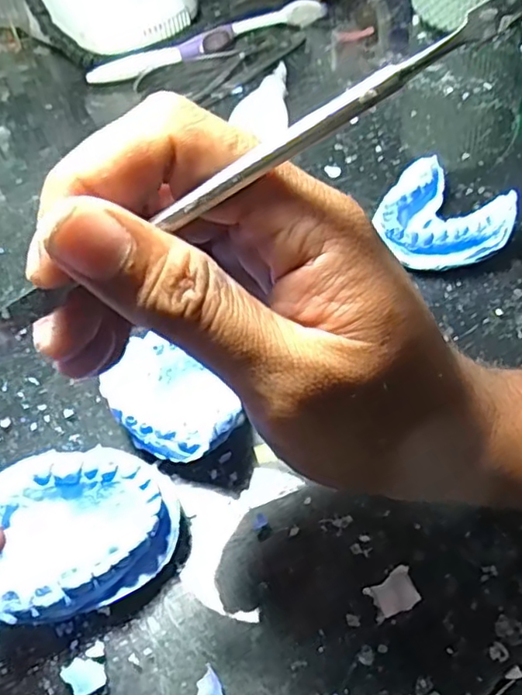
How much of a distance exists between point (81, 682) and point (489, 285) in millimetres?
256

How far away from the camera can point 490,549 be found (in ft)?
0.763

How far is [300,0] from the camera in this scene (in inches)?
19.75

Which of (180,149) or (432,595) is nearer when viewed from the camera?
(180,149)

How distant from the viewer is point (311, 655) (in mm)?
221

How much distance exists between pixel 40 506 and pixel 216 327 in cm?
15.5

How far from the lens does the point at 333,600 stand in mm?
232

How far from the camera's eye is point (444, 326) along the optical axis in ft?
0.998

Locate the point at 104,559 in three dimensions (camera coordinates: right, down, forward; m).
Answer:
(-0.056, 0.077, 0.230)

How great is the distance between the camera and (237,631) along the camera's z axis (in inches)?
9.01

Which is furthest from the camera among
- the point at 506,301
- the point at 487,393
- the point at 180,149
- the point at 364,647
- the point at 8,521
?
the point at 506,301

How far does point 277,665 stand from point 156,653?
45mm

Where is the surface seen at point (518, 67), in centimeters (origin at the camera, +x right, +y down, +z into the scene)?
(18.4, -19.9, 43.2)

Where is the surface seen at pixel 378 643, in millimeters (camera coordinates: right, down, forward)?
(44, 110, 220)

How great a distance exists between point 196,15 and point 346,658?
48.7cm

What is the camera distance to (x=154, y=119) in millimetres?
145

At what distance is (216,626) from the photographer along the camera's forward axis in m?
0.231

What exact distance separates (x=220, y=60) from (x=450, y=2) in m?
0.171

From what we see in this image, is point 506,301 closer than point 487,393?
No

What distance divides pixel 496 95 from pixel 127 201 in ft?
1.171

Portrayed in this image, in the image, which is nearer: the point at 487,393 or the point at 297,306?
the point at 297,306

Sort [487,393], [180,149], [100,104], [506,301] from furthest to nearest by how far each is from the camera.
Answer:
1. [100,104]
2. [506,301]
3. [487,393]
4. [180,149]

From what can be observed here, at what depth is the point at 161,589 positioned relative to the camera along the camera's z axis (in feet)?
0.799
